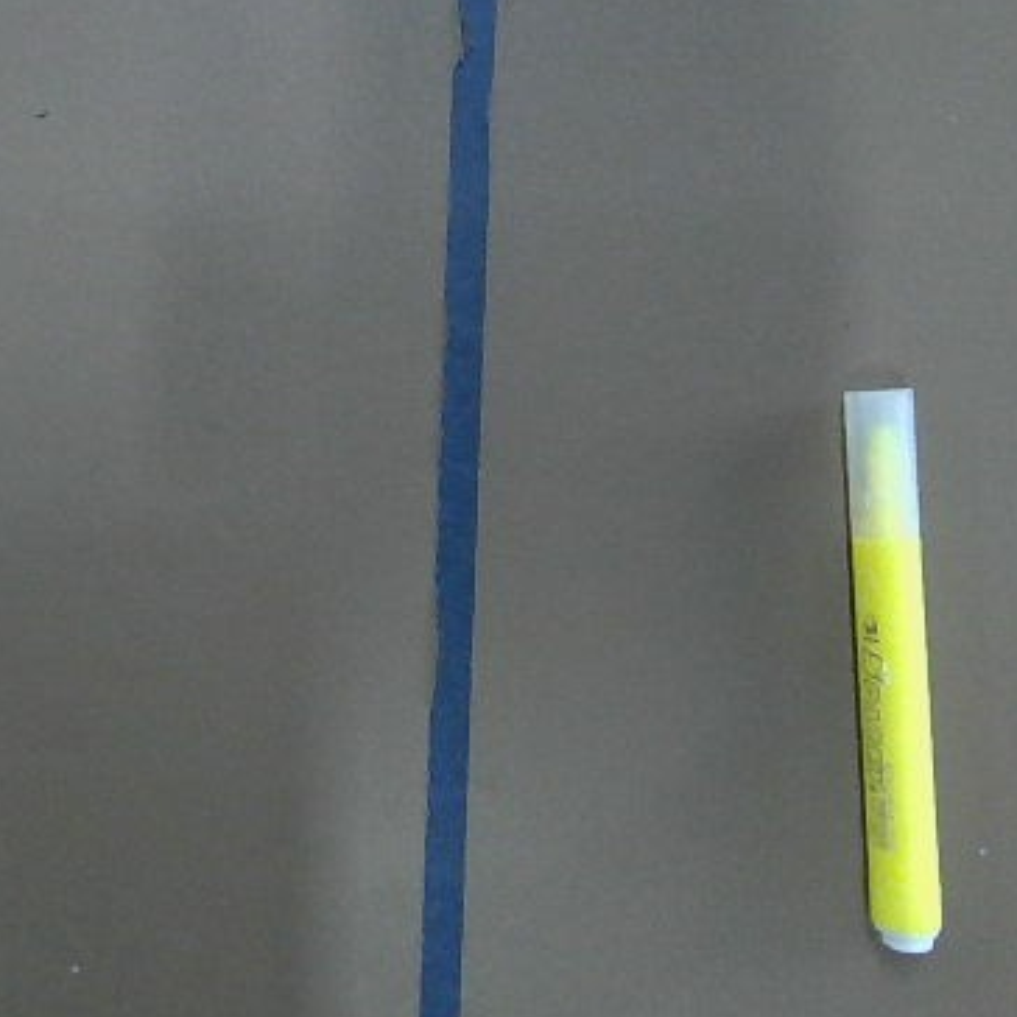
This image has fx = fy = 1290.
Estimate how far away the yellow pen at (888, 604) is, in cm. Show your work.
True span ≈ 13.3 cm
Edges: (877, 393), (907, 951)
Span in the image = √((907 - 877)² + (951 - 393)²) = 559 px
Depth = focal length · true span / span in the image = 1290 · 13.3 / 559 = 30.7 cm
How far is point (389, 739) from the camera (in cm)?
32.5
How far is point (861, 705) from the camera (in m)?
0.32
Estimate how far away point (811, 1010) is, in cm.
31.7
